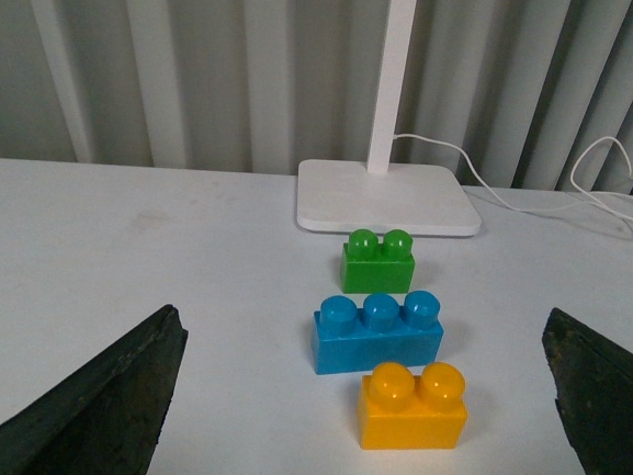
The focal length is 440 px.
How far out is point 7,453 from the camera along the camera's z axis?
58mm

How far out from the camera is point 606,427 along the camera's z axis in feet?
0.261

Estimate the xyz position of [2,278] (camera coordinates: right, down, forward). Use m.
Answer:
(-0.303, 0.039, 0.419)

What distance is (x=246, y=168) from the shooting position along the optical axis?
70.2 cm

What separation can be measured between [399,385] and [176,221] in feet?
1.163

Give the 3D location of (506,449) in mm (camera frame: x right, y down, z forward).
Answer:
(129, 143, 293)

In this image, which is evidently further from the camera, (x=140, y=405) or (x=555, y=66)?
(x=555, y=66)

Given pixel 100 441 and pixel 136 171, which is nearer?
pixel 100 441

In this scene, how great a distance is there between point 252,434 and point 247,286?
6.22 inches

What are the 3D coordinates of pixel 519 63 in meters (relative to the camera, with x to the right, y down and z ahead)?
(0.267, -0.230, 0.573)

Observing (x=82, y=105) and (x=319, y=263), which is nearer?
(x=319, y=263)

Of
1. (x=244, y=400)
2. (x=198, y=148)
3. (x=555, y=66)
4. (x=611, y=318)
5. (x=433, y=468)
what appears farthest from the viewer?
(x=198, y=148)

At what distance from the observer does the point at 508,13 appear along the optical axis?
0.565 metres

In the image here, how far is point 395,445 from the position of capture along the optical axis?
0.285 m

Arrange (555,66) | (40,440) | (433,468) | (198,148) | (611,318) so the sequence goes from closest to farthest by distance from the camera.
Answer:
(40,440), (433,468), (611,318), (555,66), (198,148)

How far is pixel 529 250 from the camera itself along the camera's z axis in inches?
19.82

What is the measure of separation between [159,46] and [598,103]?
59.5cm

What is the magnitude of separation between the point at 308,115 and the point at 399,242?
33.1 centimetres

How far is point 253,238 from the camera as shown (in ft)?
1.627

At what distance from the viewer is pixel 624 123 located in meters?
0.605

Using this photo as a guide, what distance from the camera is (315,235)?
1.660ft

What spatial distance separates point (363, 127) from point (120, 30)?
1.200ft

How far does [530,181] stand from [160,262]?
1.772ft
